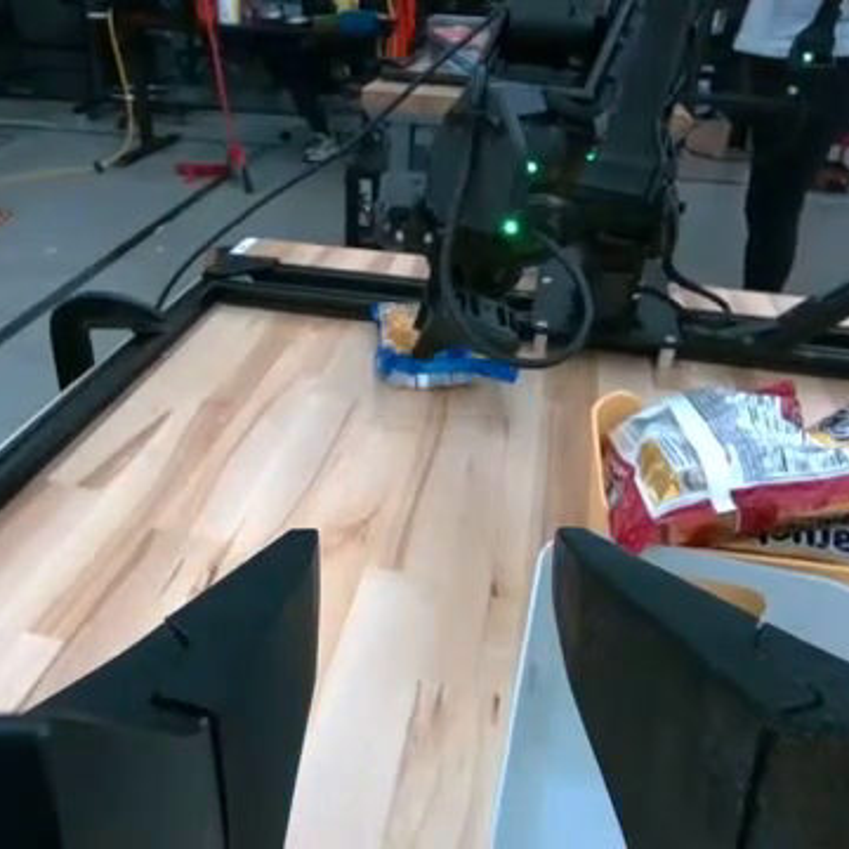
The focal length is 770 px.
The real width of the red Maruchan packet located at column 722, row 472 is roughly 9.8 centimeters.
Between the red Maruchan packet located at column 722, row 472 and the crinkly yellow-and-blue plastic packet located at column 439, row 373, the one lying at greater depth is the crinkly yellow-and-blue plastic packet.
Measured in 3D, the distance from the crinkly yellow-and-blue plastic packet located at column 439, row 373 to the red Maruchan packet located at column 722, row 472 is 30.5 centimeters.
